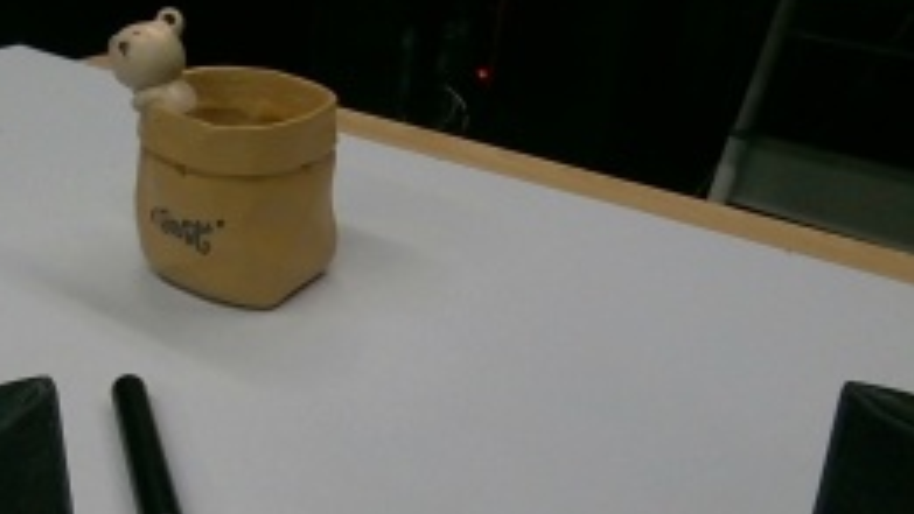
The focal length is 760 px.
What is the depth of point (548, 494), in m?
0.233
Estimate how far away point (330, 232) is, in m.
0.321
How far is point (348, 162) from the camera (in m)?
0.454
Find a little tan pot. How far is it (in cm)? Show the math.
Location: (232, 211)
Opposite edges: (138, 187), (330, 187)
Size in pixels = 330 - 138 = 192 px
Real size ≈ 7.6 cm
Depth = focal length · real size / size in pixels = 760 · 7.6 / 192 = 30.1 cm
